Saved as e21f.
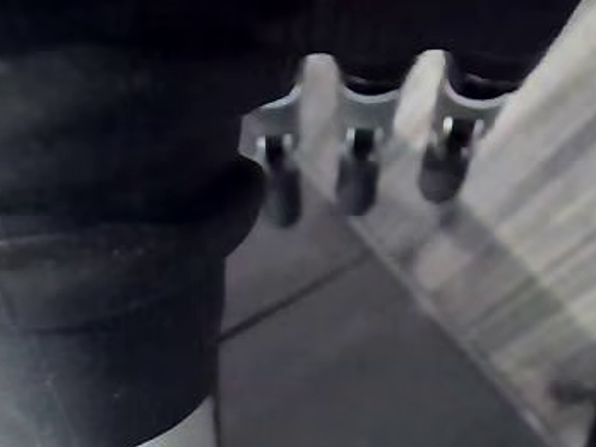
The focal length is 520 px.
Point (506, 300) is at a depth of 69.8 centimeters.
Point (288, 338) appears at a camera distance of 40.2 centimeters.
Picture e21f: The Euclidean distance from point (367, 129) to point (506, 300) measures 61.2 centimeters.
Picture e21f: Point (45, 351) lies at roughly 5.5 centimeters from the camera.
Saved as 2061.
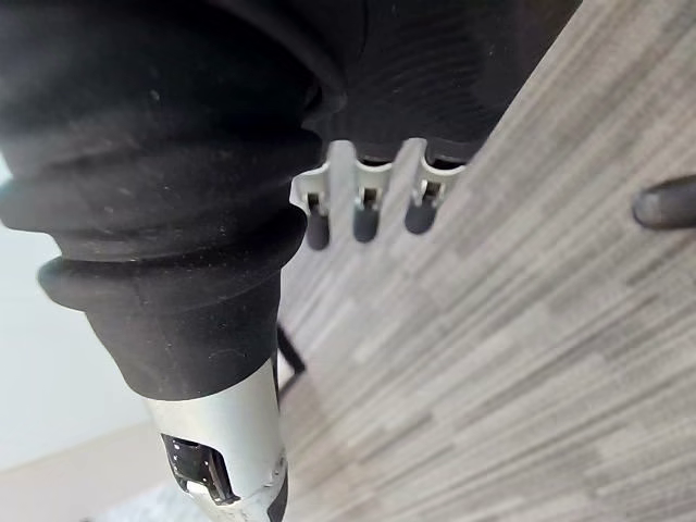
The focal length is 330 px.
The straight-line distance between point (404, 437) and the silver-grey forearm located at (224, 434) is 76.3 centimeters.
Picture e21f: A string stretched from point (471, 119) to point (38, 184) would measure 12.0 centimeters.
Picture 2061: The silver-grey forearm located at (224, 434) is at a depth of 7.0 centimeters.
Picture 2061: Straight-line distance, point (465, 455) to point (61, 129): 75.4 centimeters.
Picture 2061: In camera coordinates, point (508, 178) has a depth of 54.6 centimeters.
